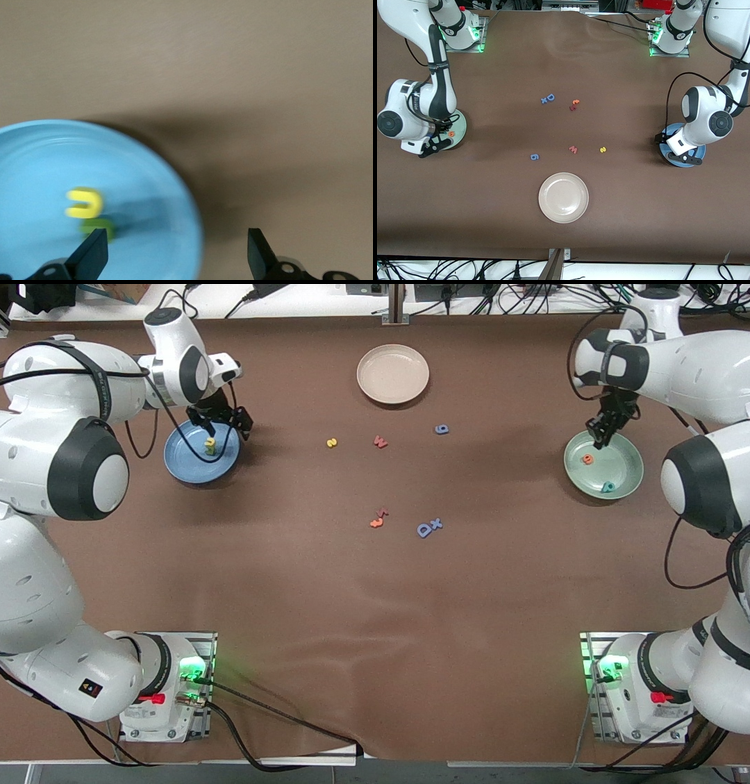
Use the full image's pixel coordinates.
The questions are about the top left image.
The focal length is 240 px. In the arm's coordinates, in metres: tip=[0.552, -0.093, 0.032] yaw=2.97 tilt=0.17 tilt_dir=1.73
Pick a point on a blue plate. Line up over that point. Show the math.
Blue plate: pixel (179, 203)
Spot straight below the gripper: (178, 213)
Offset right in the picture ≈ 0.001 m
Offset up in the picture ≈ 0.010 m
Picture right, in the arm's axes = (cos(yaw), sin(yaw)) = (cos(2.97), sin(2.97)) = (-0.985, 0.171)
Picture up, in the arm's axes = (-sin(yaw), cos(yaw)) = (-0.171, -0.985)
Move = offset right · picture right + offset up · picture up = 0.001 · (-0.985, 0.171) + 0.010 · (-0.171, -0.985) = (-0.003, -0.010) m
Target = tip + move = (0.552, -0.093) + (-0.003, -0.010) = (0.549, -0.103) m
Length of the move = √((-0.003)² + (-0.010)²) = 0.010 m
Lined up before moving (within 0.02 m)? 0.010 < 0.02, so yes
